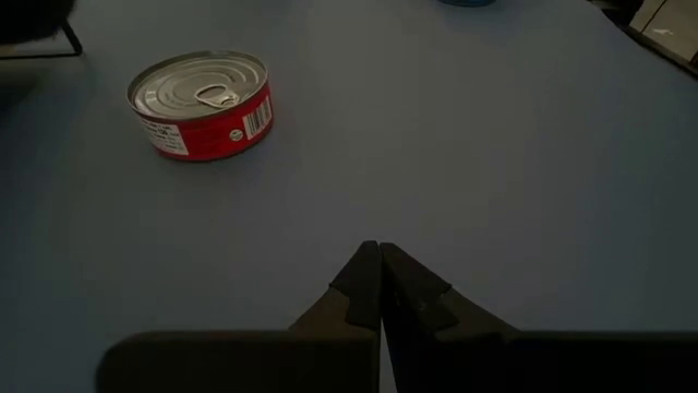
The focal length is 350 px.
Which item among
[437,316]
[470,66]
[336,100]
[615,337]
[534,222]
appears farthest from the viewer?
[470,66]

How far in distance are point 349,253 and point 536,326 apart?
0.086 meters

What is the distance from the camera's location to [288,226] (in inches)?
7.20

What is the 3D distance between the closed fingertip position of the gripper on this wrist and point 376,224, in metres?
0.074

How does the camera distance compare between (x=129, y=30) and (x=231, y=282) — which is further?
(x=129, y=30)

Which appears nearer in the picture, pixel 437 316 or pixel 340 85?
pixel 437 316

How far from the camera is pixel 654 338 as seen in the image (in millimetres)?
36

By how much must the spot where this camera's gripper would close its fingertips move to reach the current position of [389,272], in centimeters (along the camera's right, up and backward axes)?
(-0.1, 0.2, 2.5)

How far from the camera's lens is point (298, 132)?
0.776 feet

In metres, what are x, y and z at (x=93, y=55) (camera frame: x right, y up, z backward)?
(-0.234, 0.131, -0.317)

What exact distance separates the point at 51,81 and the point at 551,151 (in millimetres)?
382

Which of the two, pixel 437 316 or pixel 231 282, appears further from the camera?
pixel 231 282

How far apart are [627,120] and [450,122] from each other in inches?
4.93

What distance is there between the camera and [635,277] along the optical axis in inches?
6.35

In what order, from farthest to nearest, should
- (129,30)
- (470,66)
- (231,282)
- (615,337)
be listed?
(129,30) → (470,66) → (231,282) → (615,337)

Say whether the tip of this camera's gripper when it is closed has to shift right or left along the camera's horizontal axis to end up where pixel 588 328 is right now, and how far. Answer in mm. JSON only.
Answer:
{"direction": "right", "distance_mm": 89}

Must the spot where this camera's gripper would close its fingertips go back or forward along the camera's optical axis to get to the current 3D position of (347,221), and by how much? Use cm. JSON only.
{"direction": "forward", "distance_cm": 7.6}

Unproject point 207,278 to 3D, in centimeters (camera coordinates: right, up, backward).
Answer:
(-6.6, -3.7, -16.3)

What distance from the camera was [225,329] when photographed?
0.151 meters

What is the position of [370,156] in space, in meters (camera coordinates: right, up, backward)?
(0.012, 0.027, -0.220)

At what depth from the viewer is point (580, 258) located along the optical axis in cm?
16.9

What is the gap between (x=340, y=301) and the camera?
6.8 centimetres

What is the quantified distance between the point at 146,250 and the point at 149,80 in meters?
0.117

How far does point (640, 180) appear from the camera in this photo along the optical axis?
0.205 m

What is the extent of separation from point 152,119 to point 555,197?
0.230m

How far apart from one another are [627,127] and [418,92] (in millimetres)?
145

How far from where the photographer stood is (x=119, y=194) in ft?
0.652
